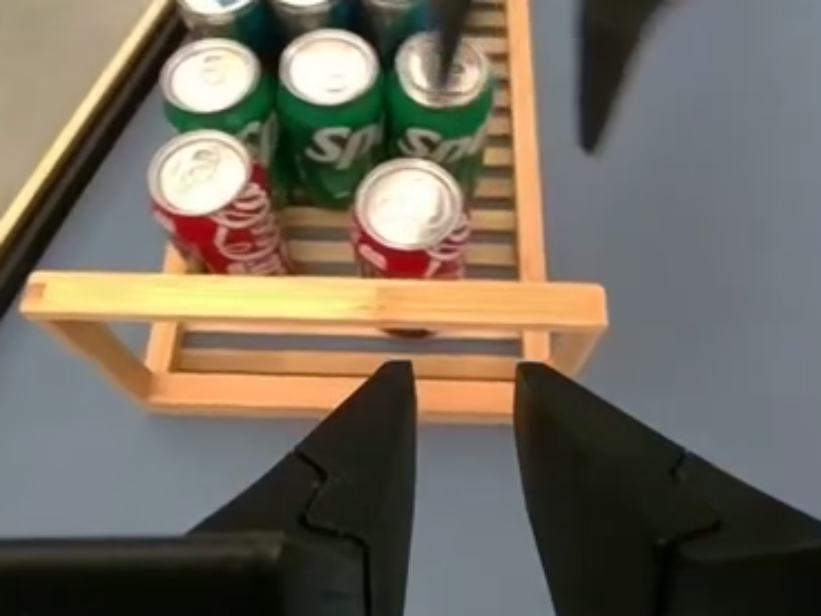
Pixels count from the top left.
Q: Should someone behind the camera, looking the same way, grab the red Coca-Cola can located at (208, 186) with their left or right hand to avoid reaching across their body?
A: left
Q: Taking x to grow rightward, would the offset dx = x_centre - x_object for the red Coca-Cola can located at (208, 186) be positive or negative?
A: positive
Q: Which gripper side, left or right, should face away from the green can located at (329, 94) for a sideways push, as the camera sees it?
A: right
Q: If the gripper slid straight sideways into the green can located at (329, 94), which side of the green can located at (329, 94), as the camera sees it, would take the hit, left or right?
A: right
